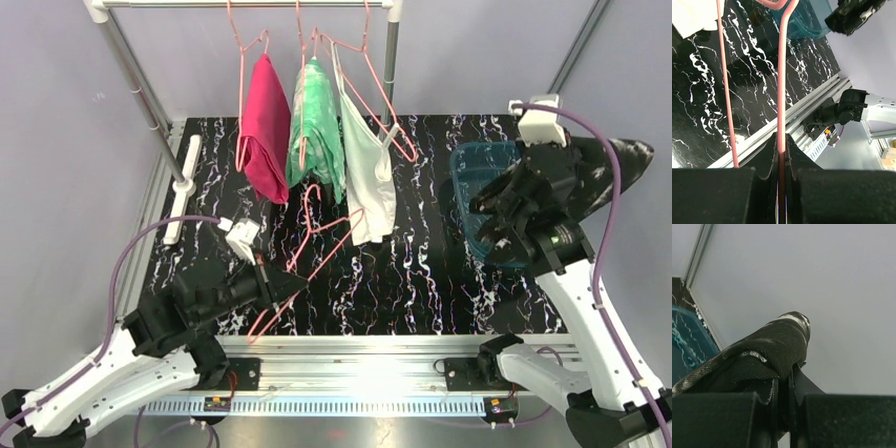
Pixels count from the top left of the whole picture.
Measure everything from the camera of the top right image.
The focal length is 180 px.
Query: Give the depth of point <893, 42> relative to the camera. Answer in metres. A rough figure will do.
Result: About 0.65 metres from the camera.
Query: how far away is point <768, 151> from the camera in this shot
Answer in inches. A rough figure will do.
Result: The camera is 4 inches from point <768, 151>.
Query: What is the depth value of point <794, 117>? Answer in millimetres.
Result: Somewhere near 516 millimetres.
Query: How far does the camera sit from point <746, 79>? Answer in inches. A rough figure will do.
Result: That's 17 inches.
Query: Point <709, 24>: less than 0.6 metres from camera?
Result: yep
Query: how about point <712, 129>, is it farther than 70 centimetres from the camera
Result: nope
